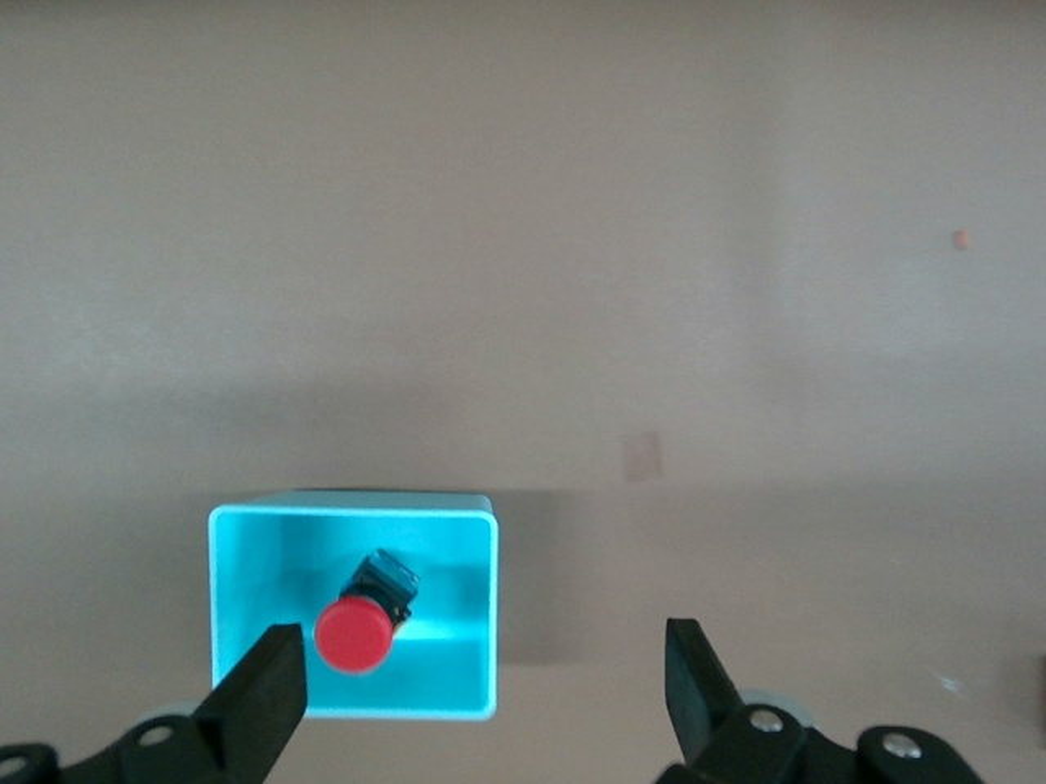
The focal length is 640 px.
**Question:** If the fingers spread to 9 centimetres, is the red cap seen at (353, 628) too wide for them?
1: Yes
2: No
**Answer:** 2

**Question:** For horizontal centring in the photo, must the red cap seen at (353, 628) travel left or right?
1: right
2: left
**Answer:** 1

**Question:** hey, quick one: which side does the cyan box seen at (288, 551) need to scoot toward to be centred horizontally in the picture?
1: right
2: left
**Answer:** 1

